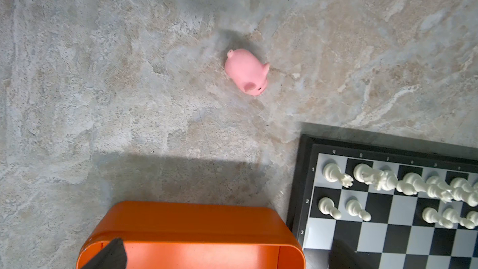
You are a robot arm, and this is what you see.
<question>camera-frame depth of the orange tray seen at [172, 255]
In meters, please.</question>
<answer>Maybe 0.233 m.</answer>
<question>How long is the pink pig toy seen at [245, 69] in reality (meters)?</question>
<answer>0.043 m, roughly.</answer>
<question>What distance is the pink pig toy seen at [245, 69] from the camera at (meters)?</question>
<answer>Roughly 0.204 m.</answer>
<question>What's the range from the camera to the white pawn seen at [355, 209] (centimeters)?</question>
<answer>About 23.4 cm.</answer>
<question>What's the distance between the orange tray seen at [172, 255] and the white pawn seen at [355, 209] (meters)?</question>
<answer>About 0.194 m, straight-line.</answer>
